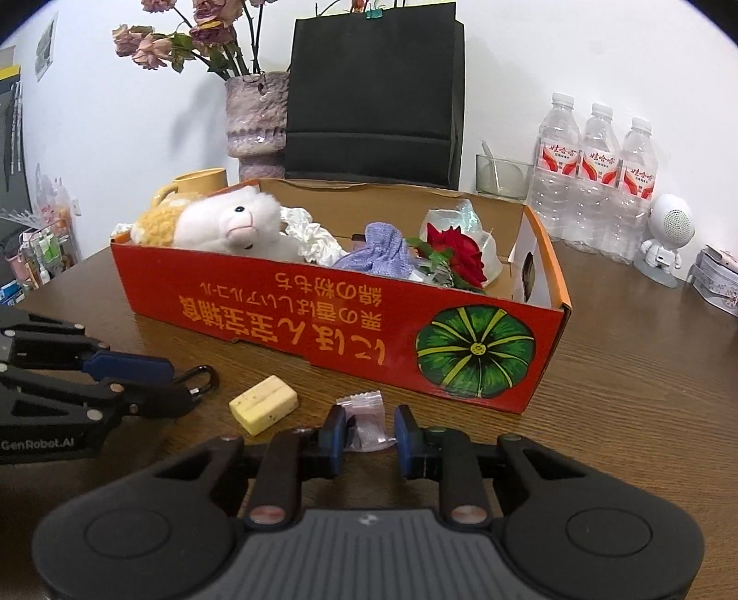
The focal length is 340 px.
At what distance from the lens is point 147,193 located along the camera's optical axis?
81.2 cm

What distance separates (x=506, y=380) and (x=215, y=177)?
0.521 m

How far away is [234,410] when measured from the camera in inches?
6.44

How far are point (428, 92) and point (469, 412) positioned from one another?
384mm

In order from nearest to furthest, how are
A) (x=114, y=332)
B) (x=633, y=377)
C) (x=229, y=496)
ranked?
1. (x=229, y=496)
2. (x=633, y=377)
3. (x=114, y=332)

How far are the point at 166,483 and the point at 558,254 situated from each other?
479mm

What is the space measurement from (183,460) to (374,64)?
1.594ft

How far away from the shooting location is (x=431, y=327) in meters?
0.163

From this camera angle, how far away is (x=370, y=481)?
14.6 centimetres

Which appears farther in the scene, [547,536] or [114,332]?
[114,332]

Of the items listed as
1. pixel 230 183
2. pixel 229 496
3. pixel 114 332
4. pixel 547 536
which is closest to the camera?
pixel 547 536

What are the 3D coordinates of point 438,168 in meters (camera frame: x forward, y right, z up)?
(0.400, 0.087, 0.210)

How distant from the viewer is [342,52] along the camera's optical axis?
0.360 meters

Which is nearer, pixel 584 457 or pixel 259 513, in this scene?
pixel 259 513

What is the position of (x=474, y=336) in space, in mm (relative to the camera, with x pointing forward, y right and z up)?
(158, 50, -2)

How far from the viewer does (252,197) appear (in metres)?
0.218

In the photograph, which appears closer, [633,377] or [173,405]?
[173,405]

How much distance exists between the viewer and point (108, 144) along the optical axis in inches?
30.66

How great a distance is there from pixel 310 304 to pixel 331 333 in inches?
0.80

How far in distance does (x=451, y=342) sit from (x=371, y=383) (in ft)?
0.186

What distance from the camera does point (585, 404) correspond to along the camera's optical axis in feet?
0.604

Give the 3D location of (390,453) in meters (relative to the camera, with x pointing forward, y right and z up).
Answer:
(0.159, 0.010, -0.059)

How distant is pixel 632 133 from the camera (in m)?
0.322
